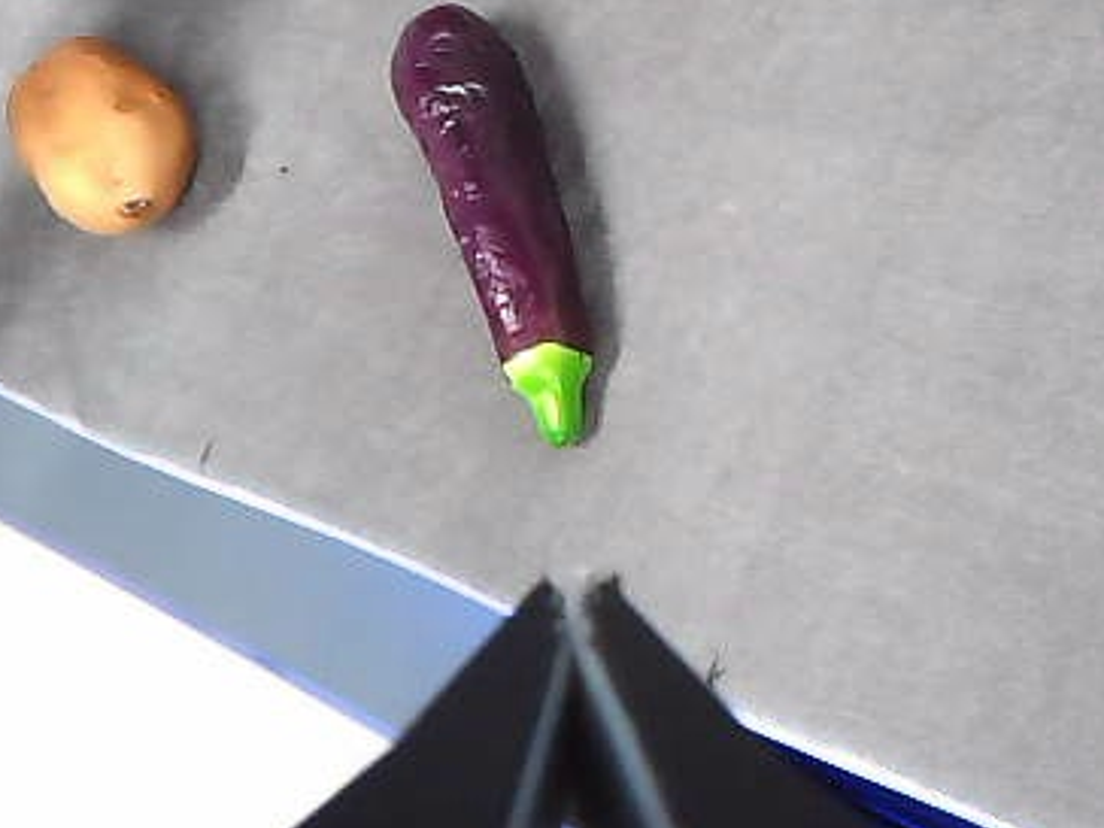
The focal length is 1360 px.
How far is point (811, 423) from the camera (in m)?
0.411
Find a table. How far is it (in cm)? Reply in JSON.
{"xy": [1047, 232], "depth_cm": 39.6}
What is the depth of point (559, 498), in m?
0.440
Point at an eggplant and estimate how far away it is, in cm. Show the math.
Location: (495, 207)
Opposite edges: (430, 11), (587, 409)
Apparent size = sqrt((587 - 430)^2 + (409 - 11)^2) = 428 px
True size: about 15.1 cm
Distance from the camera = focal length * true size / apparent size = 1360 * 15.1 / 428 = 48.0 cm
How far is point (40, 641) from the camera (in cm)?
52.1
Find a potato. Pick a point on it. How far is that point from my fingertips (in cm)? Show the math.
Where the fingertips would meet: at (584, 610), depth: about 13.4 cm
Potato: at (104, 138), depth: about 51.5 cm
Ahead = object depth - fingertip depth = 51.5 - 13.4 = 38.1 cm
Right of the fingertips: about -18.0 cm
Down from the fingertips: about -10.4 cm
Distance = sqrt(ahead^2 + right^2 + down^2) = sqrt(38.1^2 + (-18.0)^2 + (-10.4)^2) = 43.4 cm
